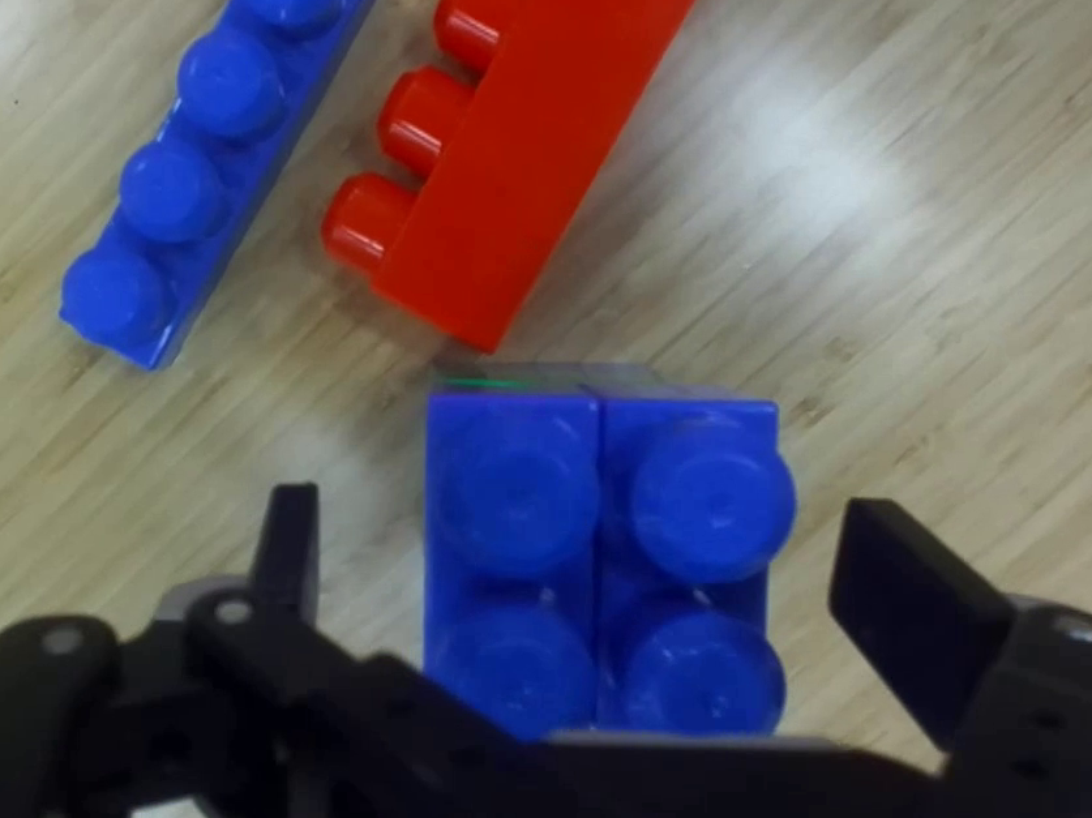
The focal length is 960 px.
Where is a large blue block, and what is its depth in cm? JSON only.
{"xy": [676, 662], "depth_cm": 16.0}
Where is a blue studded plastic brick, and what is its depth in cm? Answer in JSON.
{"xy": [258, 68], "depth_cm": 24.6}
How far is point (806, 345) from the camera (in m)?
0.29
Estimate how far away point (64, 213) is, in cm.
28.7
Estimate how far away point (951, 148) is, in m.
0.28
